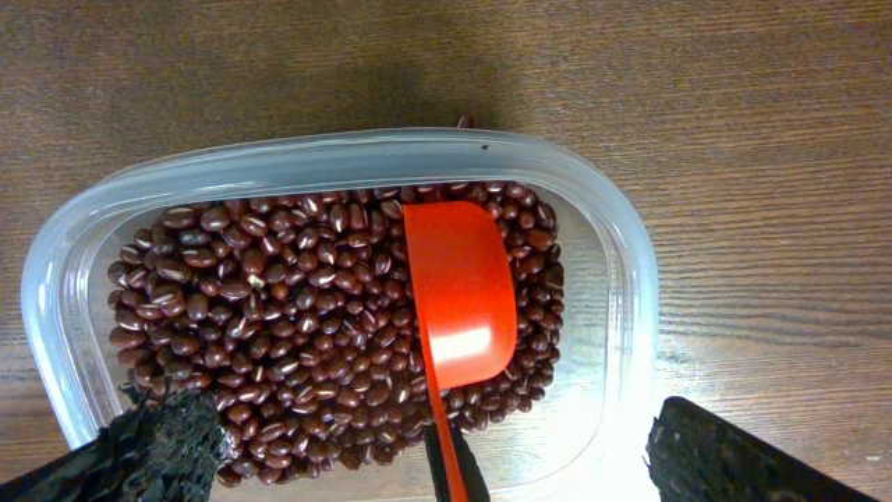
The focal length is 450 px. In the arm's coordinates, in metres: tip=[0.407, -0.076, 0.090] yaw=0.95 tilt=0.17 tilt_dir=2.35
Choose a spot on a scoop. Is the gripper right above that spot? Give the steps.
Scoop: at (463, 286)
Going straight down, the gripper lands at: (438, 342)
Error right in the image ≈ 0.007 m
Error up in the image ≈ 0.015 m
Image right, in the arm's axes = (cos(yaw), sin(yaw)) = (cos(0.95), sin(0.95)) = (0.582, 0.813)
Image up, in the arm's axes = (-sin(yaw), cos(yaw)) = (-0.813, 0.582)
Move = error right * image right + error up * image up = 0.007 * (0.582, 0.813) + 0.015 * (-0.813, 0.582) = (-0.008, 0.014) m
New position = tip + move = (0.407, -0.076) + (-0.008, 0.014) = (0.399, -0.062) m
Length of the move = sqrt((-0.008)^2 + 0.014^2) = 0.016 m
Lined up (within 0.02 m)? 0.016 < 0.02, so yes
